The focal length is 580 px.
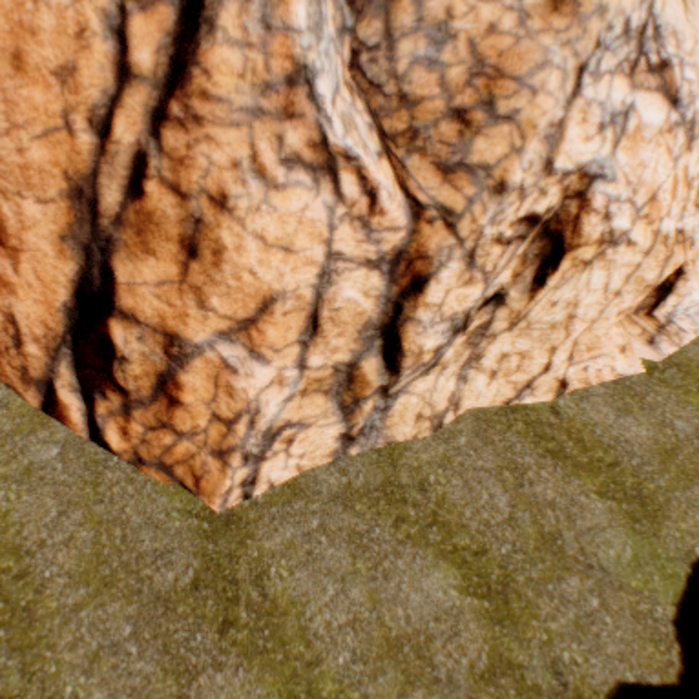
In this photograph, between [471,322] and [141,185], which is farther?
[471,322]

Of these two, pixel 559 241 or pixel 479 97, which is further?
pixel 559 241

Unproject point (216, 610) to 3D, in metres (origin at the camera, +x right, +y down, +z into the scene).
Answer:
(-1.91, 3.67, 8.05)

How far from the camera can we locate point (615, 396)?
11.6 metres

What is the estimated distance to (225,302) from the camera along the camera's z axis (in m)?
7.79

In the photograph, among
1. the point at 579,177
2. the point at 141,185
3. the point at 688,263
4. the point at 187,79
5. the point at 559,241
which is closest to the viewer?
the point at 187,79

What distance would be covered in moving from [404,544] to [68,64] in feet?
26.9

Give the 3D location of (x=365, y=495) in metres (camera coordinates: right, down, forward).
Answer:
(0.20, 2.34, 9.49)

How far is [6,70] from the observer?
23.2ft

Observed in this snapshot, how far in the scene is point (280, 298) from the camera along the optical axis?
25.3 ft

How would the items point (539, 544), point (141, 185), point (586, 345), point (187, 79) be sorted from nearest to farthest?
point (187, 79) < point (141, 185) < point (539, 544) < point (586, 345)

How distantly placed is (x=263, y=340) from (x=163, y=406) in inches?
76.5

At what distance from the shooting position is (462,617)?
876 centimetres

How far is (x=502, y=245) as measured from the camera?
8280 millimetres

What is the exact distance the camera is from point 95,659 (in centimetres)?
741

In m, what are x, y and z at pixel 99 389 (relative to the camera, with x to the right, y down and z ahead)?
(-3.92, 0.62, 8.65)

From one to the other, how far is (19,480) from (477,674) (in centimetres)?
726

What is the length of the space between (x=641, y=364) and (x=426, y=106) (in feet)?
23.8

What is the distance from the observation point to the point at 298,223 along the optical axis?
7414mm

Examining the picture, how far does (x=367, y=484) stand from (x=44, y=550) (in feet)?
16.5

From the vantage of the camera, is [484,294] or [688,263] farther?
[688,263]

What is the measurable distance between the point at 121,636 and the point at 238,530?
2140 mm

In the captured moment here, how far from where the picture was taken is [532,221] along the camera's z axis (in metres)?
8.29
